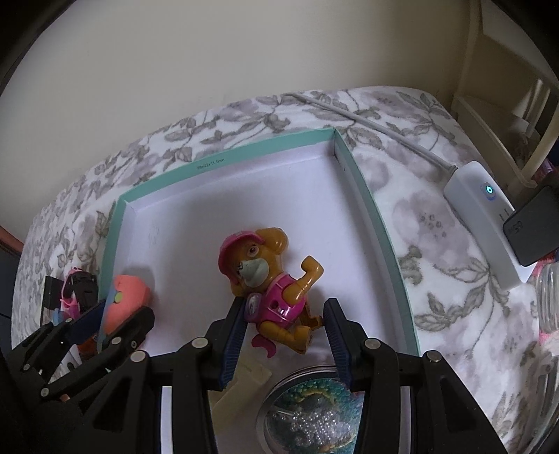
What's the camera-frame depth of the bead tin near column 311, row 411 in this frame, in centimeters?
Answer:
8.3 cm
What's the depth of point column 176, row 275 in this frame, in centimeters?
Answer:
15.8 cm
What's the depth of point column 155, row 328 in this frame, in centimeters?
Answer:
14.3 cm
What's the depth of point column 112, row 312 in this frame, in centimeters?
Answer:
11.7 cm
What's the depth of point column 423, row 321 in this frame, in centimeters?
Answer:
11.7 cm
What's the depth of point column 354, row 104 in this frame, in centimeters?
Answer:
21.8 cm
